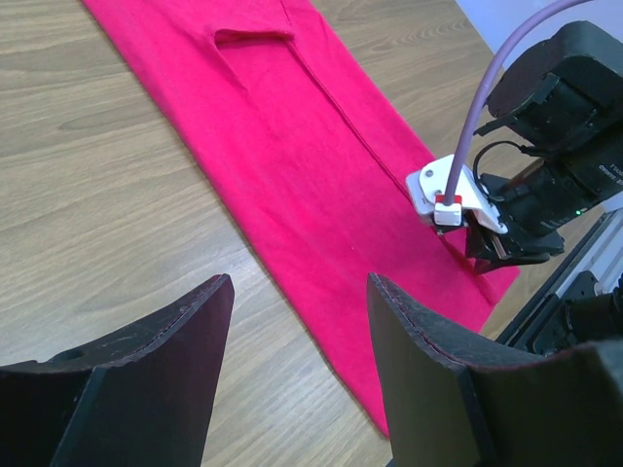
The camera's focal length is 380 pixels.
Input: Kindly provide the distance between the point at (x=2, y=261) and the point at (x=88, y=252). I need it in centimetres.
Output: I'd say 5.3 cm.
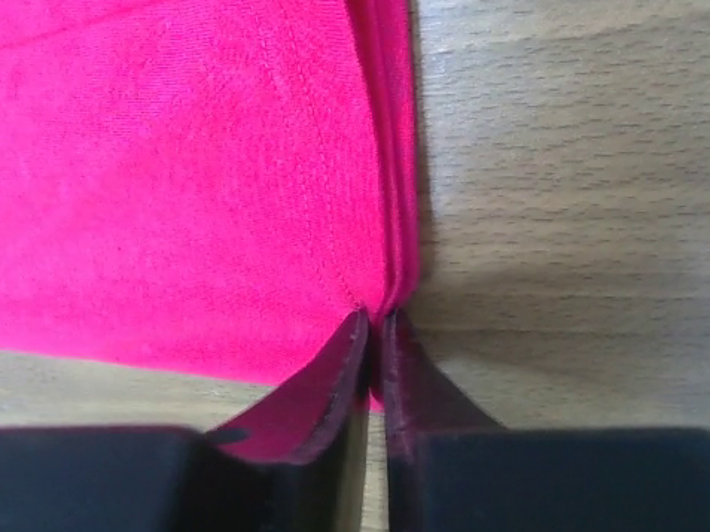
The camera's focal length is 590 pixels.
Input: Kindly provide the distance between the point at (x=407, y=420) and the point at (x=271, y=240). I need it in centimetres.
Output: I'd say 8.4 cm.
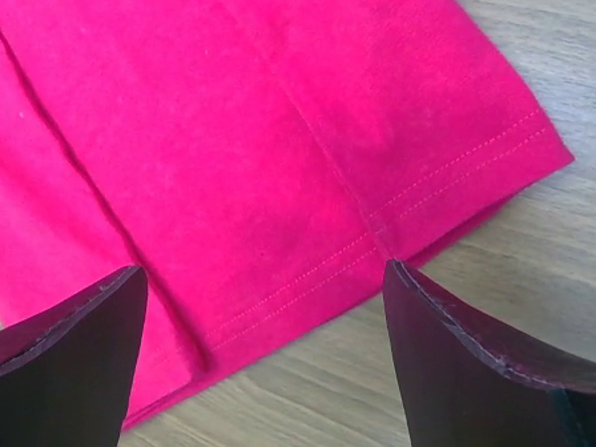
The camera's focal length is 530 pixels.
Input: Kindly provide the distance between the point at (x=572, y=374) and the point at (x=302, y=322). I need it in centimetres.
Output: I'd say 16.4 cm.
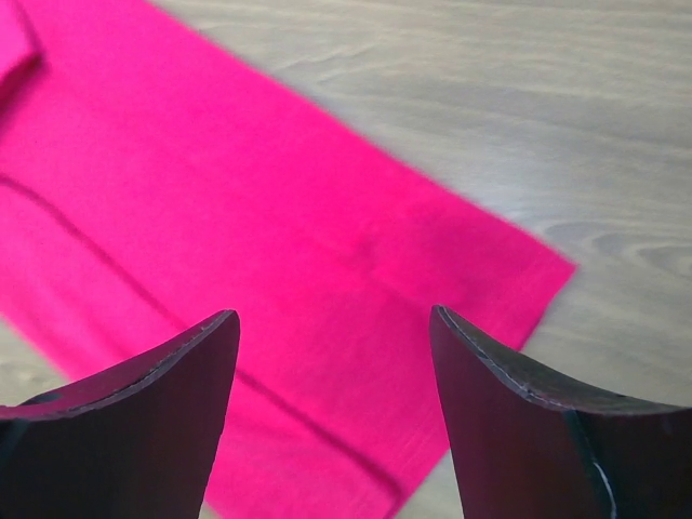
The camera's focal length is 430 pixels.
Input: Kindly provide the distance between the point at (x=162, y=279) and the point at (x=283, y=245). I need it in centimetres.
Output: I'd say 9.3 cm.
